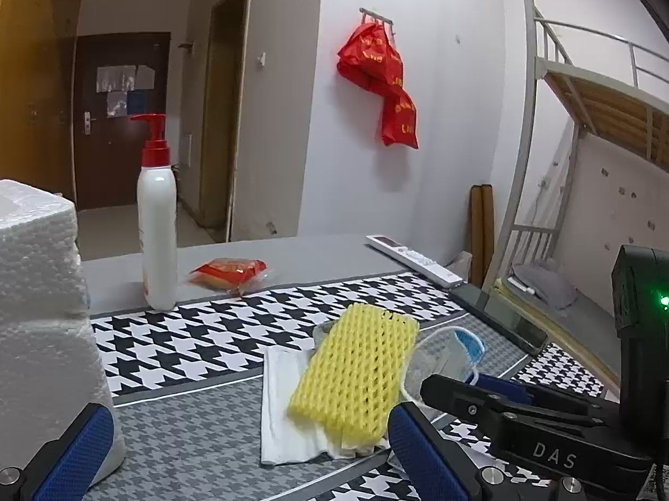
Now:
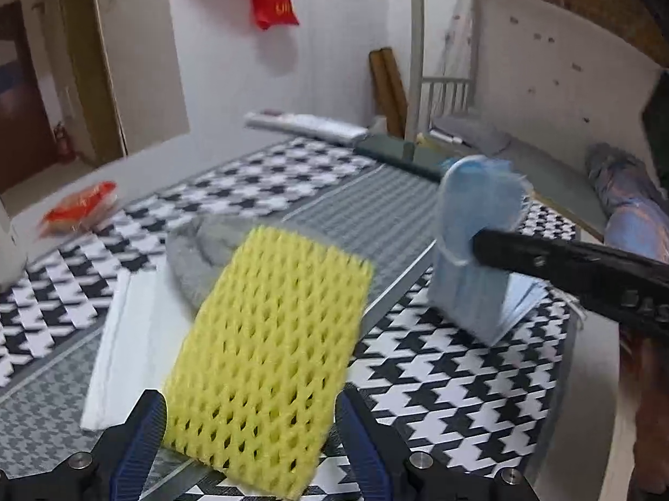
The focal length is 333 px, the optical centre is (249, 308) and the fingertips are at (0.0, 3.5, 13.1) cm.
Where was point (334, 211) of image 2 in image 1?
[428, 343]
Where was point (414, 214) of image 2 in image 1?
[482, 359]
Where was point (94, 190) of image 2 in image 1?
[250, 265]
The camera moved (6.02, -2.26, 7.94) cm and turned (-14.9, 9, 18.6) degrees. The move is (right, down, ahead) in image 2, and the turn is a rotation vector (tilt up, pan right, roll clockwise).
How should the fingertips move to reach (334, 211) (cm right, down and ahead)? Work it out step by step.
Match in image 1: (428, 343)
Lens distortion: too large to triangulate
Depth by eye ≈ 26.1 cm
Right of the camera ≈ 7.0 cm
Down from the camera ≈ -8.0 cm
Offset = (right, down, depth) - fingertips = (7.0, -8.0, 26.1) - (0.0, 3.5, 13.1) = (7.0, -11.5, 13.0) cm
Would the fingertips close on that exact spot? no
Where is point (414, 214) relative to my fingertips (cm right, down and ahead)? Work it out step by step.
Match in image 1: (482, 359)
Lens distortion: too large to triangulate
Depth by eye ≈ 25.4 cm
Right of the camera ≈ 14.3 cm
Down from the camera ≈ -8.1 cm
Offset = (right, down, depth) - fingertips = (14.3, -8.1, 25.4) - (0.0, 3.5, 13.1) = (14.3, -11.6, 12.3) cm
Would the fingertips close on that exact spot? no
